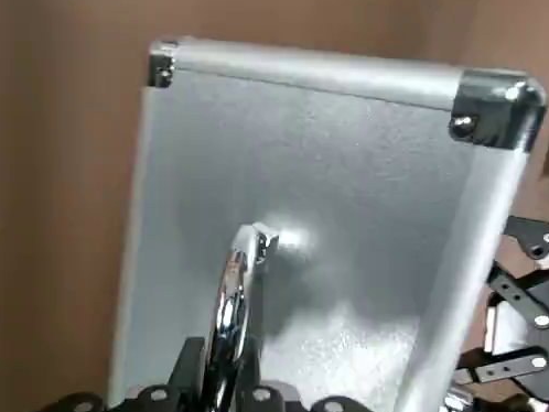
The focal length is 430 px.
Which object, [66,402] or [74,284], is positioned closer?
[66,402]

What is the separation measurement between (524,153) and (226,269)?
0.10 meters

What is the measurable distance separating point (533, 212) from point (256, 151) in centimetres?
40.2

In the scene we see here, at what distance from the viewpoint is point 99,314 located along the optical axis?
0.37m

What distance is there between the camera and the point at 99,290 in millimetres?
364

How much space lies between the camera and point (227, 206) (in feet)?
0.60

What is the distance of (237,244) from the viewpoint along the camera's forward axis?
15.3 centimetres

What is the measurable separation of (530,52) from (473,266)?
1.169 feet

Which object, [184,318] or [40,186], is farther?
[40,186]

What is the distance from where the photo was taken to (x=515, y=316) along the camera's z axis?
25.3cm

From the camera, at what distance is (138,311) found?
20.6 cm

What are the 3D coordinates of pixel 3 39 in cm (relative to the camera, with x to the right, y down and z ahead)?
(-19.7, -12.2, 30.1)

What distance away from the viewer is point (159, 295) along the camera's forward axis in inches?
7.89

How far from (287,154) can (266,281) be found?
5.3 cm

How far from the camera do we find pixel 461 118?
150 mm

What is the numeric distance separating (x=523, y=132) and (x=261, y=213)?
9.6 cm

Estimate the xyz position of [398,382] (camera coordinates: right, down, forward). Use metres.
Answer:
(0.046, 0.066, 0.160)

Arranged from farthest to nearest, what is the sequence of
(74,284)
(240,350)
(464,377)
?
(74,284)
(464,377)
(240,350)

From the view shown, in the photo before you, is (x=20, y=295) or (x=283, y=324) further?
(x=20, y=295)

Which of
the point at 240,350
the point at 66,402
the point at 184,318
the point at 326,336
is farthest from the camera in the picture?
the point at 184,318

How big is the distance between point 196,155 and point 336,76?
6.8cm

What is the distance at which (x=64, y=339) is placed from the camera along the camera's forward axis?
1.202 feet

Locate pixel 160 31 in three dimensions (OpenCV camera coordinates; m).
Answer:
(-0.088, -0.134, 0.328)
